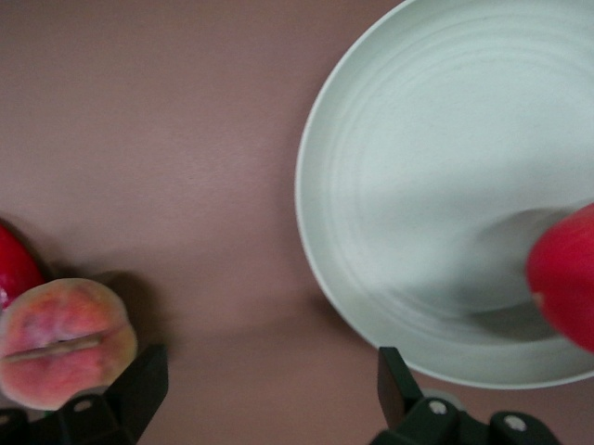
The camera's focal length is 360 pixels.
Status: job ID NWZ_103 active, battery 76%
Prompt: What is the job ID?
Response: NWZ_103

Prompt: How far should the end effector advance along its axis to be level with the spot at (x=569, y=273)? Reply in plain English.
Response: About 0.9cm along the axis.

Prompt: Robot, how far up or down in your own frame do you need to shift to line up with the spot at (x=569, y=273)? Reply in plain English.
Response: Go 3.5cm up.

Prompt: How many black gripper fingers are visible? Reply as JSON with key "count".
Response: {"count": 2}

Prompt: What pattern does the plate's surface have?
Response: Faint concentric rings

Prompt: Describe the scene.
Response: A pale round plate sits on a pinkish-brown surface, with a red, rounded object resting on its right side. At the lower left are a peach-like fruit and part of a shiny red object. Two black gripper fingers reach in from the bottom edge.

